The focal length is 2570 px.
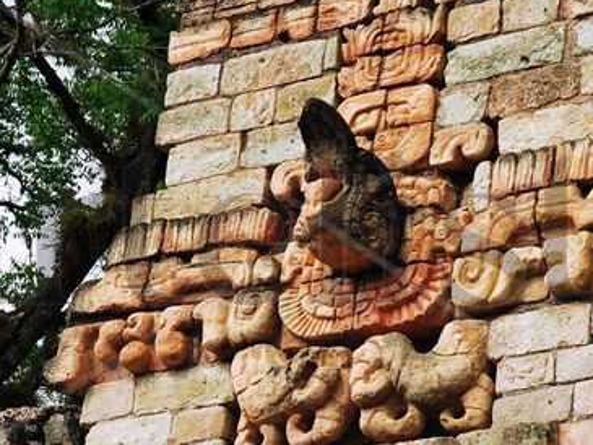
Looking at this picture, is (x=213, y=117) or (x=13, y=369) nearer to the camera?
(x=213, y=117)

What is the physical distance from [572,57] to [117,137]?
6.82 m

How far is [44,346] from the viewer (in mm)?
14888

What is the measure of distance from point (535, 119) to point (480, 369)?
38.5 inches

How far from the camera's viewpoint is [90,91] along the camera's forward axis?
15.2 metres

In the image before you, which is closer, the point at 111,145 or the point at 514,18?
the point at 514,18

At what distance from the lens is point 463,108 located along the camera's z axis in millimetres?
9362

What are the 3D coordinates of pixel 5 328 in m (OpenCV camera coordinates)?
(-1.70, 0.62, 15.09)

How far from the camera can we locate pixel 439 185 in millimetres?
9246

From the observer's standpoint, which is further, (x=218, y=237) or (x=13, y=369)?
(x=13, y=369)

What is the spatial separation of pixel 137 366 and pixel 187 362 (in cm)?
20

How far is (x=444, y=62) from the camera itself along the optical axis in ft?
31.3

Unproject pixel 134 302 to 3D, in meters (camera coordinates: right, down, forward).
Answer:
(-0.61, 0.30, 9.72)

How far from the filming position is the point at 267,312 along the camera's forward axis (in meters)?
9.35

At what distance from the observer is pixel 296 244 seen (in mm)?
9454

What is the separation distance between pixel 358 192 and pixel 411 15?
91 centimetres

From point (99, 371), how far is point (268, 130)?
1119mm

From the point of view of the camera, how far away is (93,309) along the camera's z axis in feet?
32.1

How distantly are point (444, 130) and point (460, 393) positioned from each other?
3.57 ft

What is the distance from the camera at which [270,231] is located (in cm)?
957

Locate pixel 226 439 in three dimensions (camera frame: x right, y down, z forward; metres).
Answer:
(-0.25, 0.78, 9.25)
